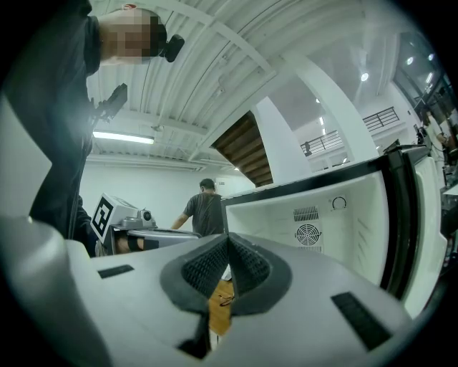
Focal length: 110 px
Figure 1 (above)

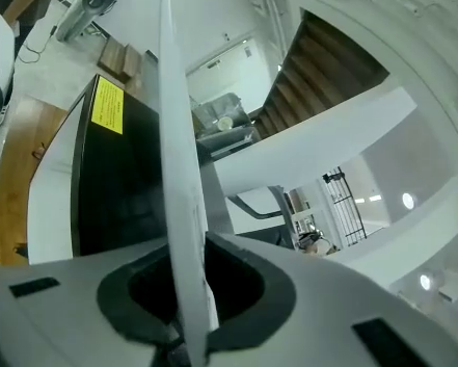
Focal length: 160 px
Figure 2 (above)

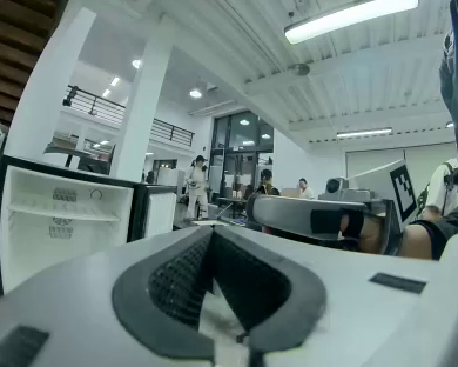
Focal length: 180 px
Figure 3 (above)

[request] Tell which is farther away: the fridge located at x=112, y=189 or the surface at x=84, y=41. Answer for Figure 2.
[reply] The surface at x=84, y=41.
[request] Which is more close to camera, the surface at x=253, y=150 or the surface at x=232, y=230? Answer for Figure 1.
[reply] The surface at x=232, y=230.
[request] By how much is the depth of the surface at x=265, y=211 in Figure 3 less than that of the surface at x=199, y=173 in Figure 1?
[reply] 3.67 m.
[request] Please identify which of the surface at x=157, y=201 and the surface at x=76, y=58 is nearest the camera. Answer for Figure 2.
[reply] The surface at x=157, y=201.
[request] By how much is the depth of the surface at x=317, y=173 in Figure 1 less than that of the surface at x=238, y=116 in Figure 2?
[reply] 2.00 m.
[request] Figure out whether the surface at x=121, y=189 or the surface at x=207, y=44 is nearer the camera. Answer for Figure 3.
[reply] The surface at x=121, y=189.
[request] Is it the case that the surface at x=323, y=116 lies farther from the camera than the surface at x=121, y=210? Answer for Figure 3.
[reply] Yep.
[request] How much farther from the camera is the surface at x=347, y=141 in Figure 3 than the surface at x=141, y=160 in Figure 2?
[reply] 4.65 m.
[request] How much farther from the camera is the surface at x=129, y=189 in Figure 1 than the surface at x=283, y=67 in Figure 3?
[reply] 0.33 m.
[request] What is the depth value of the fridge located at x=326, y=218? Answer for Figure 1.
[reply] 0.28 m.
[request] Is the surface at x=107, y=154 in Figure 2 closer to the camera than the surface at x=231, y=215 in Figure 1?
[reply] Yep.
